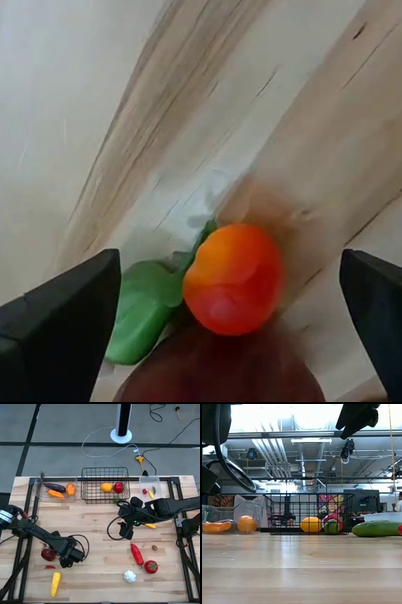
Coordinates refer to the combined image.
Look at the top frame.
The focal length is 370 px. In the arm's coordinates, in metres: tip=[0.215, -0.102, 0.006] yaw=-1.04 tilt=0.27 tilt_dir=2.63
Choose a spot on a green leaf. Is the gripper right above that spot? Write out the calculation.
Green leaf: at (162, 285)
Going straight down, the gripper lands at: (232, 264)
Gap right in the picture ≈ -0.025 m
Gap up in the picture ≈ -0.018 m
Picture right, in the arm's axes = (cos(yaw), sin(yaw)) = (cos(-1.04), sin(-1.04)) = (0.506, -0.862)
Picture up, in the arm's axes = (-sin(yaw), cos(yaw)) = (0.862, 0.506)
Move = gap right × picture right + gap up × picture up = -0.025 × (0.506, -0.862) + (-0.018) × (0.862, 0.506) = (-0.028, 0.012) m
Goal = tip + move = (0.215, -0.102) + (-0.028, 0.012) = (0.187, -0.090) m
Length of the move = √((-0.028)² + 0.012²) = 0.030 m
Lined up (within 0.02 m)? 0.030 ≥ 0.02, so no
